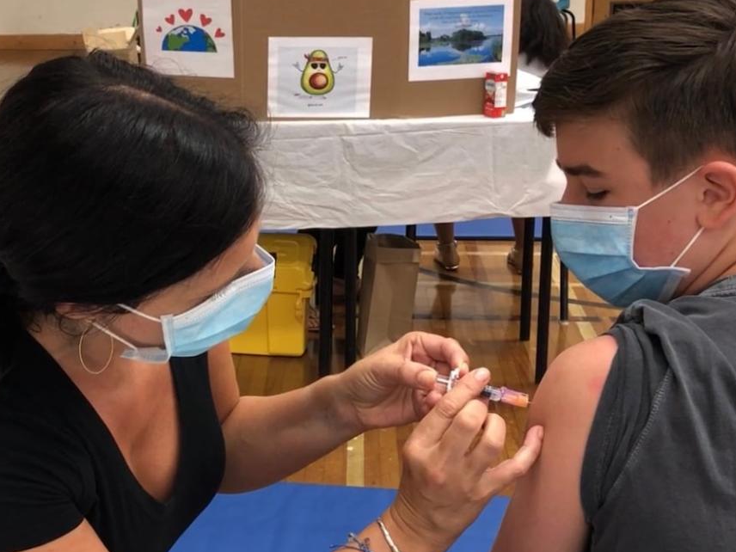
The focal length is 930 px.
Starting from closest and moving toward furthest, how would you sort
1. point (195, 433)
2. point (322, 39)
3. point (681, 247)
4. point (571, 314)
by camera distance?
point (681, 247)
point (195, 433)
point (322, 39)
point (571, 314)

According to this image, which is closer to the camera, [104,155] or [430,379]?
[104,155]

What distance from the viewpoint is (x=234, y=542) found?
214 cm

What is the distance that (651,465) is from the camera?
884 mm

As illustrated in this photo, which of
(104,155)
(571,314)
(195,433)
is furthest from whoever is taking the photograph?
(571,314)

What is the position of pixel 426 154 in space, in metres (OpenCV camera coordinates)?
(0.17, -0.35, 2.73)

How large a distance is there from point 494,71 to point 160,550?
1.83 meters

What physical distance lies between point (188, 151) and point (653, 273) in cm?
58

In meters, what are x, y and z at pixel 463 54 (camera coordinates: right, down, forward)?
(0.28, -0.64, 2.69)

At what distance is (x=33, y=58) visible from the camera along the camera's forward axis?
9.23 m

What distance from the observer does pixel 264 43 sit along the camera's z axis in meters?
2.63

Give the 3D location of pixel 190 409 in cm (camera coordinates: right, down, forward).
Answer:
(-26, 19, 134)

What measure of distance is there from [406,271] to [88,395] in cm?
195

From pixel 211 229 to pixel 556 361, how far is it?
1.30ft

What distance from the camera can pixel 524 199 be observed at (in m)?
2.78

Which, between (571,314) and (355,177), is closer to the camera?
(355,177)

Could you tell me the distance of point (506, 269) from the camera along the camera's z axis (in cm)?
403

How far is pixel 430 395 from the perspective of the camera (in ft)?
4.03

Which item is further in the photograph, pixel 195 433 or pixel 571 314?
pixel 571 314

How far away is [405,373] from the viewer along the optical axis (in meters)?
1.28

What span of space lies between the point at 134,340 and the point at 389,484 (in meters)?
1.40

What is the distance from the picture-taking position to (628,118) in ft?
3.52

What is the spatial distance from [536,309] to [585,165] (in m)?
2.56
